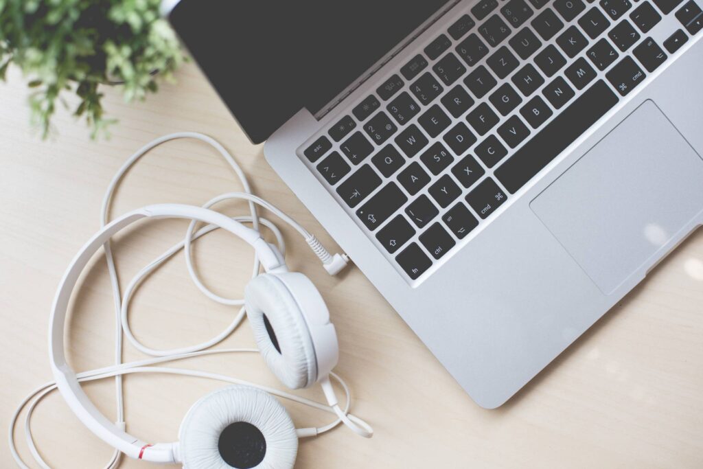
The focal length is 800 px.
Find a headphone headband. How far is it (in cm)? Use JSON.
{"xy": [62, 310], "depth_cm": 51.3}
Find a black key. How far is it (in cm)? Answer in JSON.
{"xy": [557, 136], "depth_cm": 49.5}
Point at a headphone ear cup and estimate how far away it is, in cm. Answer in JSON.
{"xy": [281, 329], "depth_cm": 46.1}
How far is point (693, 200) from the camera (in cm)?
50.6
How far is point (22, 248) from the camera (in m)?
0.538
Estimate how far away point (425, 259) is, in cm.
48.7
